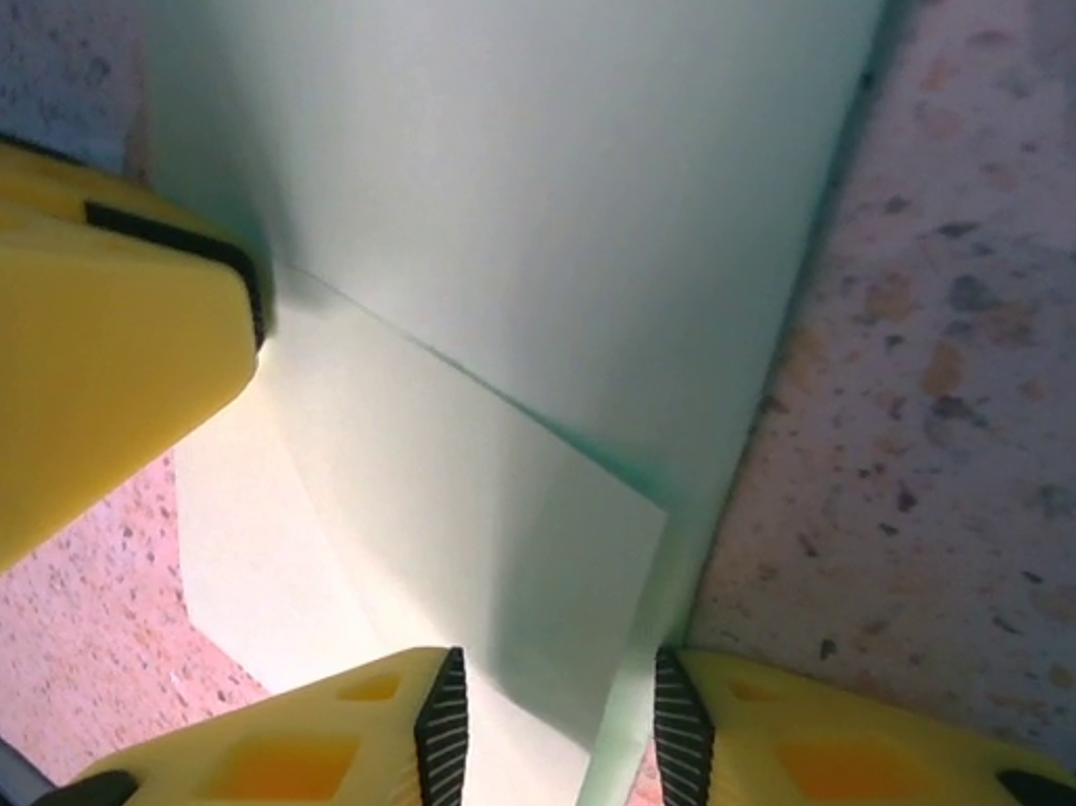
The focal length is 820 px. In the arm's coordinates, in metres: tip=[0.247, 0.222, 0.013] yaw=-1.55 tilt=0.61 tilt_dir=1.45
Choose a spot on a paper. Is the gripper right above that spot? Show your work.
Paper: at (527, 126)
Where the gripper would land: (597, 651)
Offset right in the picture ~ -0.007 m
Offset up in the picture ~ 0.060 m
Picture right, in the arm's axes = (cos(yaw), sin(yaw)) = (cos(-1.55), sin(-1.55)) = (0.021, -1.000)
Picture up, in the arm's axes = (-sin(yaw), cos(yaw)) = (1.000, 0.021)
Move = offset right * picture right + offset up * picture up = -0.007 * (0.021, -1.000) + 0.060 * (1.000, 0.021) = (0.060, 0.008) m
New position = tip + move = (0.247, 0.222) + (0.060, 0.008) = (0.307, 0.230) m
Length of the move = sqrt(0.060**2 + 0.008**2) = 0.061 m
Lined up (within 0.02 m)? 0.061 >= 0.02, so no
